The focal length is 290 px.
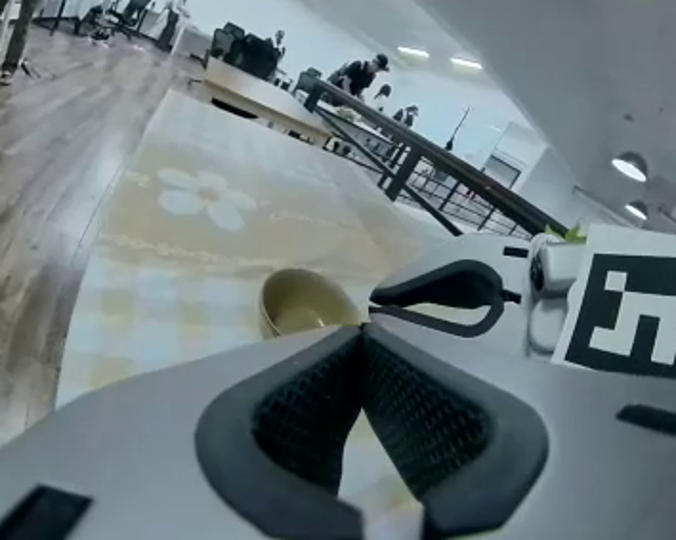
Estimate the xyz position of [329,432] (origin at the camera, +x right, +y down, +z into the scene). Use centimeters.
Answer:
(-0.3, 5.7, 10.2)

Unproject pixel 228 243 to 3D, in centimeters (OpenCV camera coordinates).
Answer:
(-16.5, -3.5, 42.6)

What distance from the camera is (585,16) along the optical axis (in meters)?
1.569

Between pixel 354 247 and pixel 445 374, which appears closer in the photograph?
pixel 445 374

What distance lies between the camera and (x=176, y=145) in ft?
1.790

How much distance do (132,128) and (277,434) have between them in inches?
113.59

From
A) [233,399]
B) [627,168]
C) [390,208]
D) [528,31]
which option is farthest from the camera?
[627,168]

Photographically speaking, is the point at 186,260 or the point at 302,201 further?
the point at 302,201

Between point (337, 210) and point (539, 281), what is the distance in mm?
615

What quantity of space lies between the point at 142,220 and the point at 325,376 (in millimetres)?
383

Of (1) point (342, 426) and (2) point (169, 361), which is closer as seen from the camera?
(1) point (342, 426)

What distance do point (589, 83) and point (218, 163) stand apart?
4.412 metres

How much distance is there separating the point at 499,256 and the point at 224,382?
169 millimetres

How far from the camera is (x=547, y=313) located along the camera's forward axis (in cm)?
13.5

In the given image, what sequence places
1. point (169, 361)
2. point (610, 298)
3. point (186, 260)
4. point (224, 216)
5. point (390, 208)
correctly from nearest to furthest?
point (610, 298), point (169, 361), point (186, 260), point (224, 216), point (390, 208)

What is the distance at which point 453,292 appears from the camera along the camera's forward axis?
20.7cm

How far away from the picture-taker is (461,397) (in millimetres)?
72

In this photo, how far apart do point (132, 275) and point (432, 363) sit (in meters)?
0.332

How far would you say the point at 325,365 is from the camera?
9.6cm

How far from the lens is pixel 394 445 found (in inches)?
3.91

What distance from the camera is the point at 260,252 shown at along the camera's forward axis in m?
0.451

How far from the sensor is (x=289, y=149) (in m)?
0.922

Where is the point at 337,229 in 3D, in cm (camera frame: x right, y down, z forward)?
(-0.3, -8.8, 64.6)
